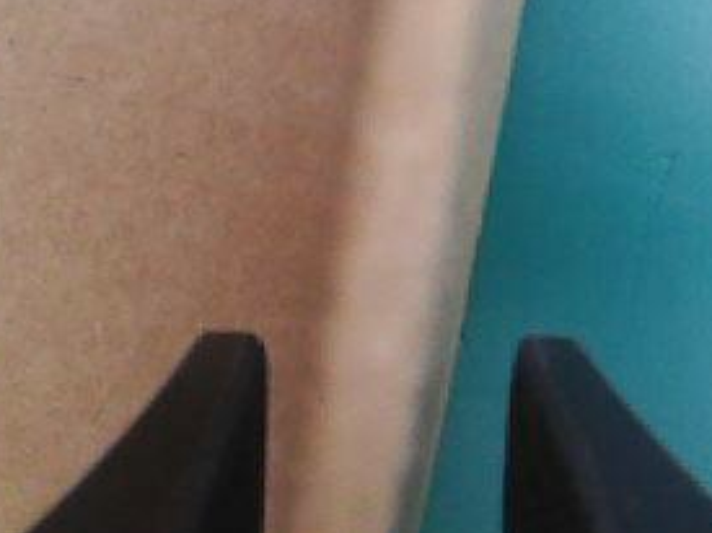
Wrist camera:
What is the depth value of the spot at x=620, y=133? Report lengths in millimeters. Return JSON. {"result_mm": 162}
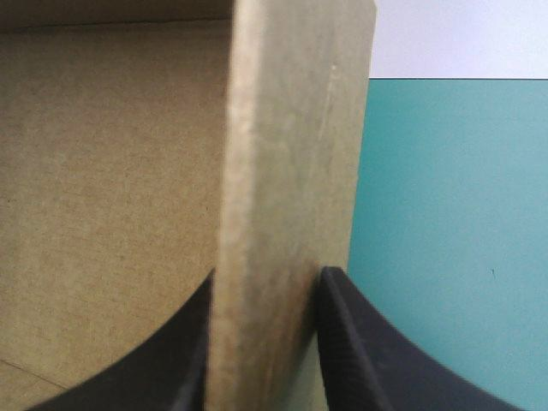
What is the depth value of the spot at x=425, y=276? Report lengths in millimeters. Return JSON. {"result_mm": 378}
